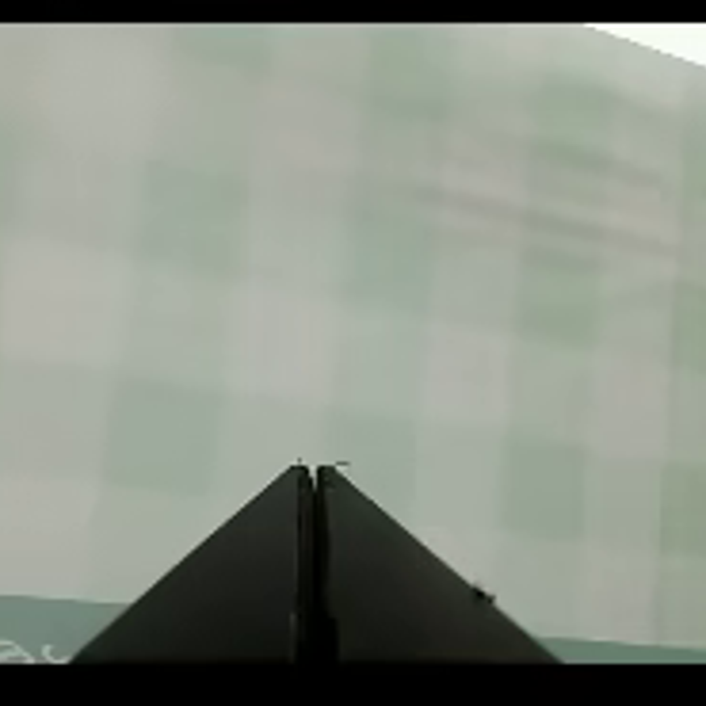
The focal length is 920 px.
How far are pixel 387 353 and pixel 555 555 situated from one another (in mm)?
107

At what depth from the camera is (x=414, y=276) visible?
0.36m

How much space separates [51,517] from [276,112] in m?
0.17

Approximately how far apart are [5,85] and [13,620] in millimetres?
179

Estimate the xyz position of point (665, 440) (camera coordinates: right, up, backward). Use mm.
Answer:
(133, -37, -393)

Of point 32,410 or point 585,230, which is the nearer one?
point 32,410

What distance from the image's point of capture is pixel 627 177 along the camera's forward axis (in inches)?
15.76

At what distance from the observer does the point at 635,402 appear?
15.33 inches

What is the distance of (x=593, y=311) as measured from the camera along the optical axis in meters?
0.39

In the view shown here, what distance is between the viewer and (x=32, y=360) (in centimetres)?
30.5

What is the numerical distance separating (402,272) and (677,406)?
13.7 centimetres

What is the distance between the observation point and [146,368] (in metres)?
0.32

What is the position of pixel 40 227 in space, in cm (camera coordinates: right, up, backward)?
(-10.7, 4.3, -31.0)

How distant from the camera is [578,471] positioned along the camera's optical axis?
0.38 meters

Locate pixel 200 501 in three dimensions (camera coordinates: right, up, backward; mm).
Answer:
(-53, -52, -320)

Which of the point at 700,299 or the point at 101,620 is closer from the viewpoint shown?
the point at 101,620

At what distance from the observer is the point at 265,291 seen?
33.7cm

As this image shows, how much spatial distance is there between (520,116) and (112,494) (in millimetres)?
224

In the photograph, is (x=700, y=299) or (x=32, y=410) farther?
(x=700, y=299)

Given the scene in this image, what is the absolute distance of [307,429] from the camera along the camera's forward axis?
1.105 ft

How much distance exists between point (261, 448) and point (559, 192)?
0.547ft
